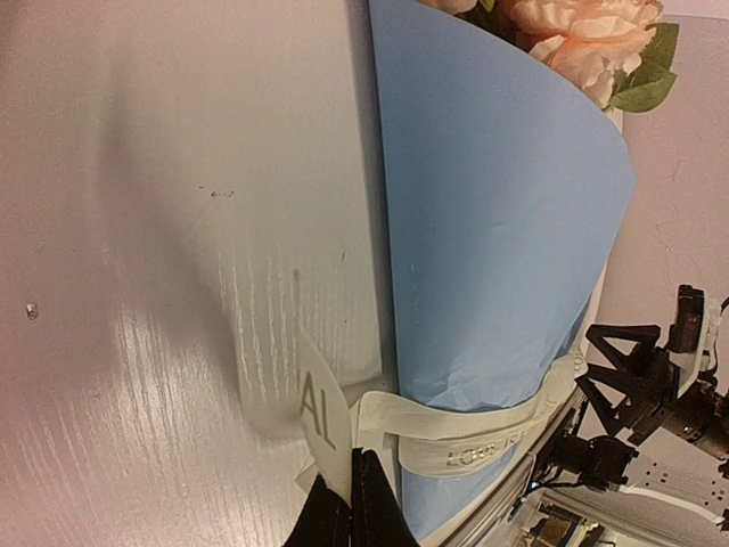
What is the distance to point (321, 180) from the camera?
134 millimetres

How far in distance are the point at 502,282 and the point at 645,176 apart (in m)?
0.64

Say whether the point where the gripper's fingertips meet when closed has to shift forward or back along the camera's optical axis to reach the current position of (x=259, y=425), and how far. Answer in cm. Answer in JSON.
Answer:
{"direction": "forward", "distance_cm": 4.4}

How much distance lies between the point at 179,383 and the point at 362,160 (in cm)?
10.3

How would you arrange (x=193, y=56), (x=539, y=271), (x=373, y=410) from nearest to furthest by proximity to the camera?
(x=193, y=56) < (x=539, y=271) < (x=373, y=410)

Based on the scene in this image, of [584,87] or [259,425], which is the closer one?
[584,87]

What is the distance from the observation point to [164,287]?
4.04 inches

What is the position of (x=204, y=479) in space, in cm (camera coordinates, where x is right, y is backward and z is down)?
(-5.6, -12.3, 8.0)

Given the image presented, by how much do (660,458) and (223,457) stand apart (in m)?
0.87

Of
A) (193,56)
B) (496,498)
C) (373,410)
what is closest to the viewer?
(193,56)

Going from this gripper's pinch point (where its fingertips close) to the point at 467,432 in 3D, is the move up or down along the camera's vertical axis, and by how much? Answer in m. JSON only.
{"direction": "down", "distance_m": 0.033}

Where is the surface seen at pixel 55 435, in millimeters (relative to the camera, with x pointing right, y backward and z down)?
(-88, -83, 50)

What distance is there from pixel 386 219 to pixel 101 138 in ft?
0.37

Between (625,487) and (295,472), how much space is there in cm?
57.8

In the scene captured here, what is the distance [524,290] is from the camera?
154 millimetres

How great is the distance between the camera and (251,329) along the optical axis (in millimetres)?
127

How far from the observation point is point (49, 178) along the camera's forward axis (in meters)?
0.07

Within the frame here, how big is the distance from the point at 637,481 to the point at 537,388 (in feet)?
1.56

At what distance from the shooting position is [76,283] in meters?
0.08

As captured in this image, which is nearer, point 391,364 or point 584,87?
point 584,87

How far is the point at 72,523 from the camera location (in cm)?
8.6

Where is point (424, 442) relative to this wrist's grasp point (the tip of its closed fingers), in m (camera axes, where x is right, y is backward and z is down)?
(0.035, -0.089, 0.038)

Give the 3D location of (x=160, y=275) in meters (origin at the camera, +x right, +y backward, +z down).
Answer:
(-0.055, -0.101, 0.002)

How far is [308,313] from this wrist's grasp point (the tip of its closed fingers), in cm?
6.3

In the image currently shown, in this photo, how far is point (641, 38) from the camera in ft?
0.31

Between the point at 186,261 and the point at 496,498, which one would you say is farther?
the point at 496,498

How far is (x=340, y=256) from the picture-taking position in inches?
5.84
